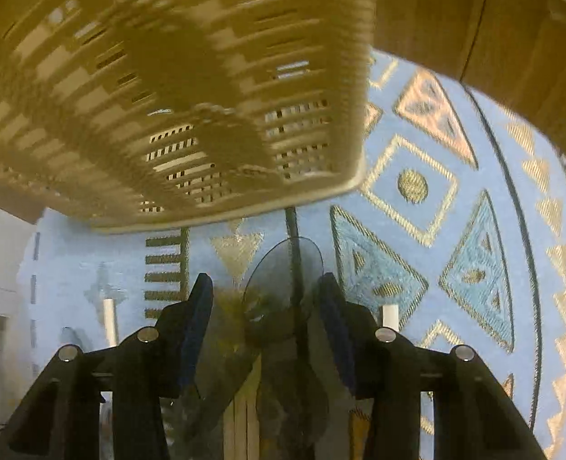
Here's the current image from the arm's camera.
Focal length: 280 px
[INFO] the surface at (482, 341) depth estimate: 0.11 m
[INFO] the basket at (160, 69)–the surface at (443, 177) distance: 0.14 m
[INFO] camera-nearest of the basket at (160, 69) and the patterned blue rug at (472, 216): The basket
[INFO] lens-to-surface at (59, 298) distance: 0.16 m
